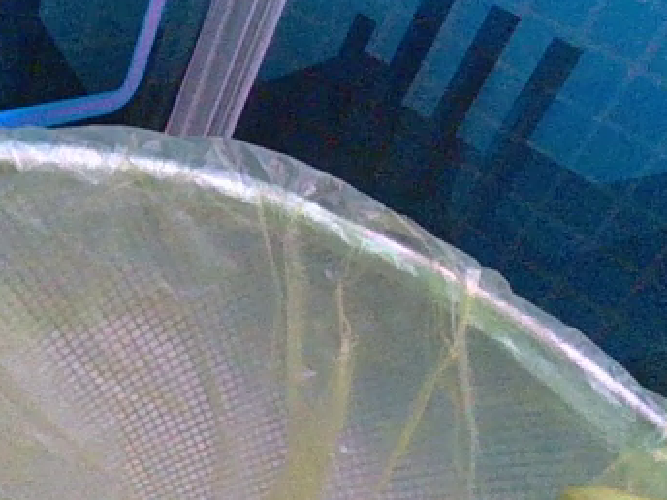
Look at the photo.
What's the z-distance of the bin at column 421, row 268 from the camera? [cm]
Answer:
20.7 cm.
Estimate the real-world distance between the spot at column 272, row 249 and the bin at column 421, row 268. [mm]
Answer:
40 mm.
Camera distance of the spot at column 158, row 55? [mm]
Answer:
517 mm.
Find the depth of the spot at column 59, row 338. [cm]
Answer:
20.4 cm.
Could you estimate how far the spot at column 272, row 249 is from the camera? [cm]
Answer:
20.7 cm.
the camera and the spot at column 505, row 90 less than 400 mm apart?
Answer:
No.
